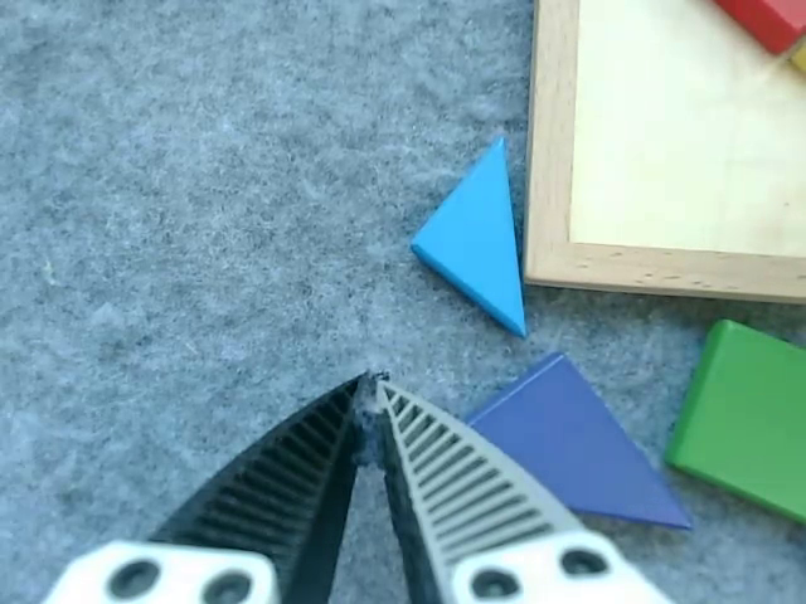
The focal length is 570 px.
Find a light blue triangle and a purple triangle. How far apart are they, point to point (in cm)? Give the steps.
Light blue triangle: at (477, 240), depth ~ 12.7 cm
Purple triangle: at (567, 441), depth ~ 11.9 cm
Offset in the image plane ~ 4.6 cm
Depth offset = 12.7 - 11.9 = 0.8 cm
Straight-line distance = sqrt(offset in the image plane**2 + depth offset**2) = sqrt(4.6**2 + 0.8**2) = 4.7 cm
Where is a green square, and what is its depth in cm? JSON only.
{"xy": [743, 417], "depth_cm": 11.9}
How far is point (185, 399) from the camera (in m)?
0.137
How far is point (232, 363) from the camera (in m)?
0.137
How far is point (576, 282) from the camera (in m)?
0.125
